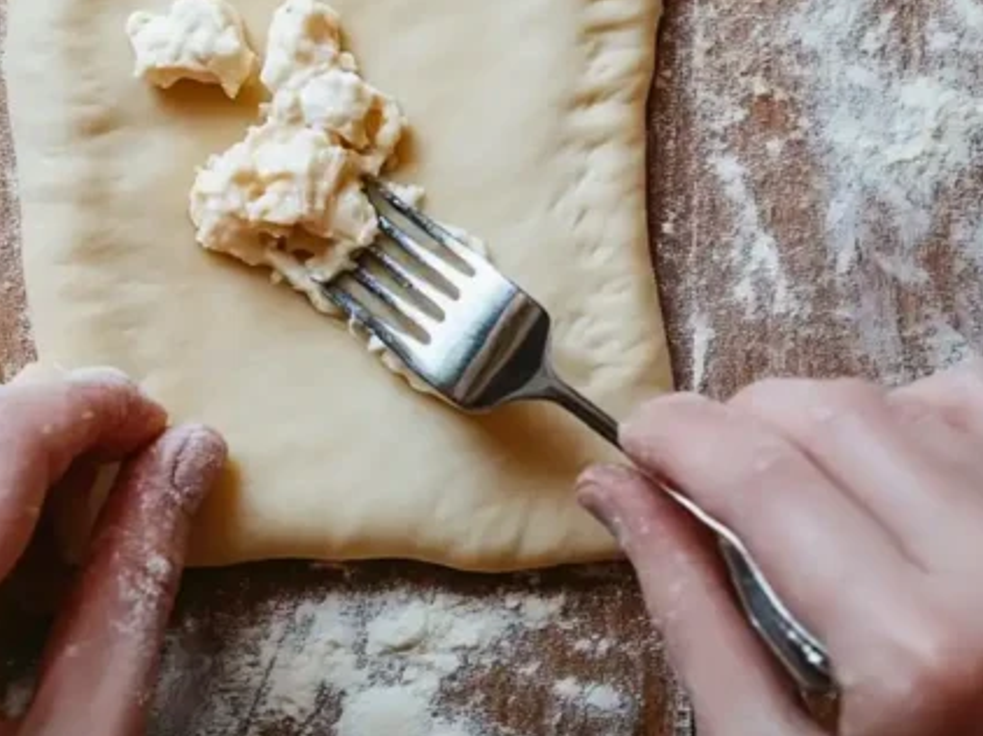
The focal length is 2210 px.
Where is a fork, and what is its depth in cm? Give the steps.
Pixel: (511, 366)
Opposite edges: (369, 194), (830, 676)
Span in pixels = √((830 − 369)² + (676 − 194)²) = 667 px
True span ≈ 15.8 cm
Distance = focal length × true span ÷ span in pixels = 2210 × 15.8 ÷ 667 = 52.4 cm
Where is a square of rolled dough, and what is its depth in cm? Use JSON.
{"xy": [436, 17], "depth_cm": 54.5}
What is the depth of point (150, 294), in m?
0.540
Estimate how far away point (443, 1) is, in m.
0.546
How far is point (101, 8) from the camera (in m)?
0.543
